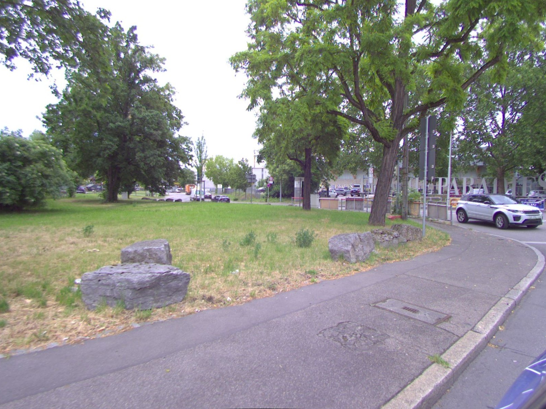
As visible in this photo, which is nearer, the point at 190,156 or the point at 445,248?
the point at 445,248

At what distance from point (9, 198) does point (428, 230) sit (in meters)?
18.6

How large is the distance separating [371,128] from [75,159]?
24573mm

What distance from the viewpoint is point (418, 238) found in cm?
1044

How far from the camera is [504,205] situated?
16.6 metres

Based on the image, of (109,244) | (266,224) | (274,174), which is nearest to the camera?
(109,244)

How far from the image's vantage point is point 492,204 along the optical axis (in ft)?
56.7

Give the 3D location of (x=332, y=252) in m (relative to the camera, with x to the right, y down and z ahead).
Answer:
(1.18, 0.92, 6.80)

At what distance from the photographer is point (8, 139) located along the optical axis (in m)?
16.5

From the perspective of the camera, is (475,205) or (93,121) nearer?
(475,205)

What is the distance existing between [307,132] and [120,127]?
15.9m

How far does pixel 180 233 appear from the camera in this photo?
9479mm

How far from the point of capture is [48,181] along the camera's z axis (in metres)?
17.3

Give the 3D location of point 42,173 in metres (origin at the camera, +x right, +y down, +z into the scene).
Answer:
(-11.95, -1.57, 17.28)

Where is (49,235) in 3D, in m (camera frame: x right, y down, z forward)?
(-5.79, 0.78, 8.66)

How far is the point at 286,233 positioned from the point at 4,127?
53.7ft

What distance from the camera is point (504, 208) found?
1653cm

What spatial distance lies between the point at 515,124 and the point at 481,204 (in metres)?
20.3

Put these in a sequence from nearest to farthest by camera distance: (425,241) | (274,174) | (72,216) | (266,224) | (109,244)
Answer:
(109,244) → (425,241) → (266,224) → (72,216) → (274,174)

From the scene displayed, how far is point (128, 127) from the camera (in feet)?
85.0

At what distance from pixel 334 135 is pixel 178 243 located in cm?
1435

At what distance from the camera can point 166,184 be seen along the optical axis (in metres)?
37.7

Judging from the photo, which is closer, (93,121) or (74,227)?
(74,227)
